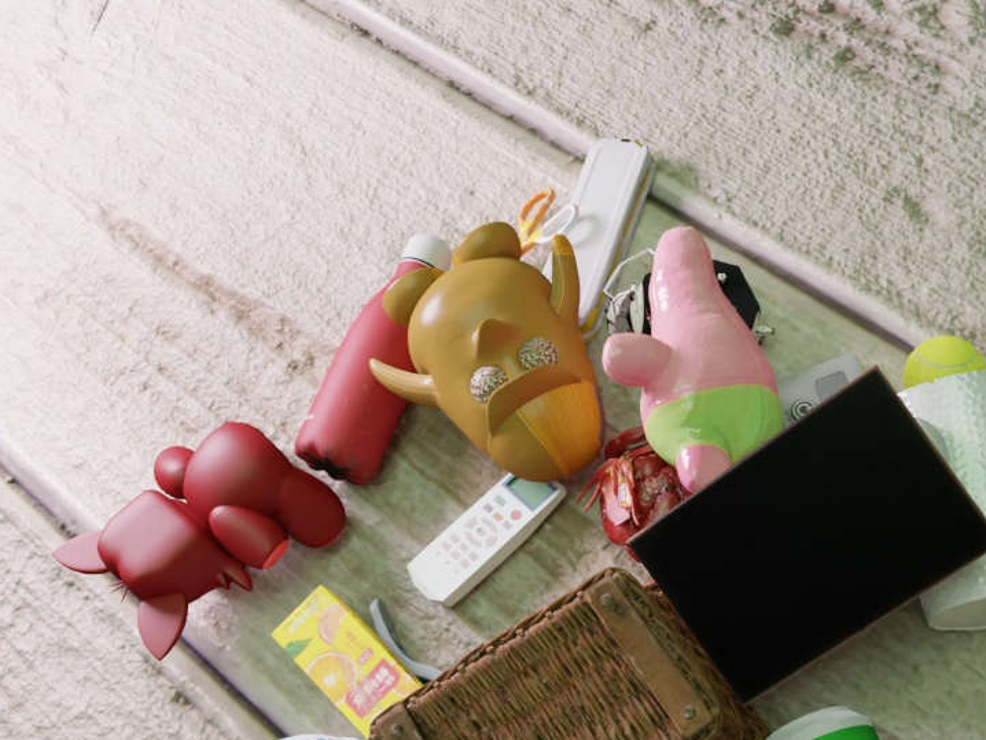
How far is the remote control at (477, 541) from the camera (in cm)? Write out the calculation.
Opposite edges: (427, 599), (558, 481)
True size parallel to the image plane ≈ 14.7 cm
Size in pixels = √((558 − 427)² + (599 − 481)²) = 176 px
Focal length ≈ 1260 px
Depth = focal length × true size ÷ size in pixels = 1260 × 14.7 ÷ 176 = 105.2 cm
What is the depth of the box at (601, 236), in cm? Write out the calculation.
Opposite edges: (644, 146), (582, 330)
True size parallel to the image plane ≈ 17.7 cm
Size in pixels = √((644 − 582)² + (330 − 146)²) = 194 px
Depth = focal length × true size ÷ size in pixels = 1260 × 17.7 ÷ 194 = 115.0 cm
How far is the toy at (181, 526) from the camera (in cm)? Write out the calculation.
Opposite edges: (146, 648), (325, 483)
True size parallel to the image plane ≈ 20.4 cm
Size in pixels = √((325 − 146)² + (648 − 483)²) = 243 px
Depth = focal length × true size ÷ size in pixels = 1260 × 20.4 ÷ 243 = 105.8 cm
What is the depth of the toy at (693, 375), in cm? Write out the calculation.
Opposite edges: (659, 237), (768, 440)
True size parallel to the image plane ≈ 17.6 cm
Size in pixels = √((768 − 659)² + (440 − 237)²) = 230 px
Depth = focal length × true size ÷ size in pixels = 1260 × 17.6 ÷ 230 = 96.4 cm
